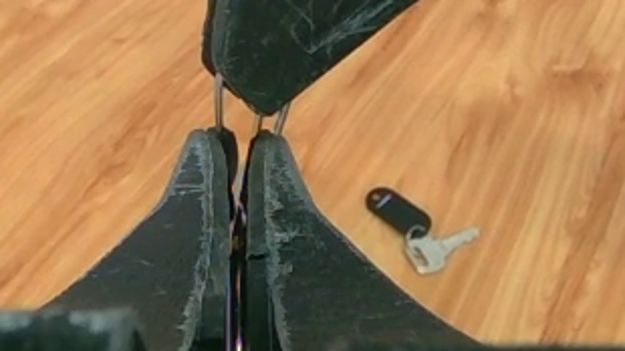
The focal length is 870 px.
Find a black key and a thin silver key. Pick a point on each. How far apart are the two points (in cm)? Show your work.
Black key: at (394, 210), depth: about 56.8 cm
Thin silver key: at (430, 251), depth: about 54.6 cm
Offset in the image plane: about 2.9 cm
Depth offset = 56.8 - 54.6 = 2.2 cm
Distance = sqrt(offset in the image plane^2 + depth offset^2) = sqrt(2.9^2 + 2.2^2) = 3.6 cm
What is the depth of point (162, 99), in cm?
65.5
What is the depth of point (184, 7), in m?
0.73
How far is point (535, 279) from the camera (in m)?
0.53
